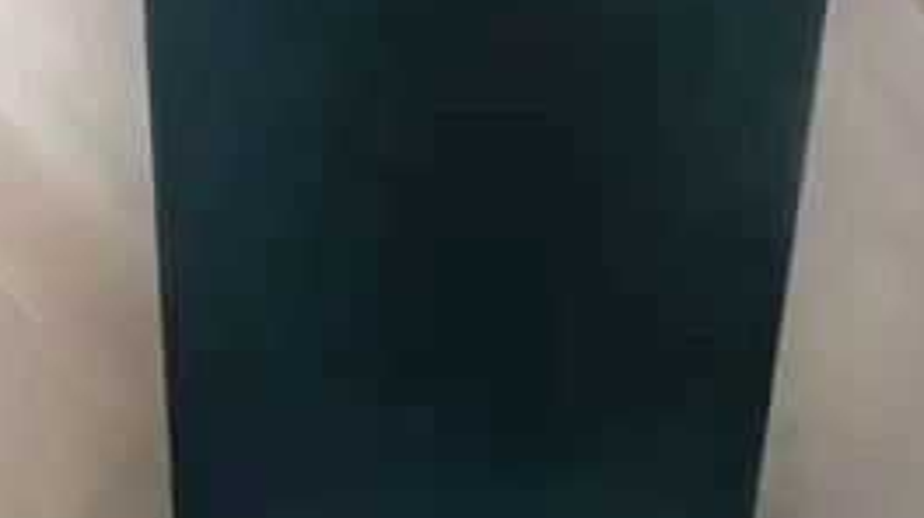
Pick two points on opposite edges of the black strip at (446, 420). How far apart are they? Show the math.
True size ≈ 4.9 cm
Edges: (173, 420), (764, 420)
Apparent size = 764 - 173 = 591 px
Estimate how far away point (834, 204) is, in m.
0.096
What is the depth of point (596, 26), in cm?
8.3
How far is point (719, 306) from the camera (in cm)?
8.9
